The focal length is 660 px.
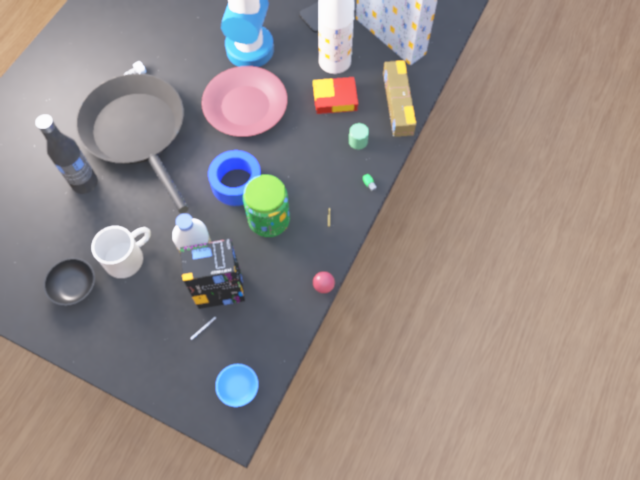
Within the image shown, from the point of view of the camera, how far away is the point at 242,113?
1526 millimetres

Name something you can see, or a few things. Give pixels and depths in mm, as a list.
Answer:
- bottle (67,157): 1319 mm
- bowl (69,281): 1356 mm

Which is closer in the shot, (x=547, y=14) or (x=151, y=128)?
(x=151, y=128)

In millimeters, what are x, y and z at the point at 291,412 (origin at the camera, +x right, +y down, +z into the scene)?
(-83, 503, 1926)

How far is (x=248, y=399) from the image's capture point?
4.069ft

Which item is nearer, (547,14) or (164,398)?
(164,398)

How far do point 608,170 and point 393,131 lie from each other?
1119 mm

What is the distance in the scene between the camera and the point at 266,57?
157.1 cm

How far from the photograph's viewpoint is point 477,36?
8.212 ft

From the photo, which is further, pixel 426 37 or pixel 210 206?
pixel 426 37

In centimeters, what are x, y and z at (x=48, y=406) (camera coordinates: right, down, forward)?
(-79.7, 48.9, 193.7)

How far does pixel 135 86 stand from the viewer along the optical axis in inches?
60.63

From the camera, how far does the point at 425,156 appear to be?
2.285 meters

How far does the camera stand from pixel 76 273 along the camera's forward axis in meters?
1.363

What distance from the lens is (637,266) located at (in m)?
2.111

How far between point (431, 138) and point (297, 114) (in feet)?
2.968

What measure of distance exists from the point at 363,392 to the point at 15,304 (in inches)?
39.97

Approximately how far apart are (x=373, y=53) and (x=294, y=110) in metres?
0.252
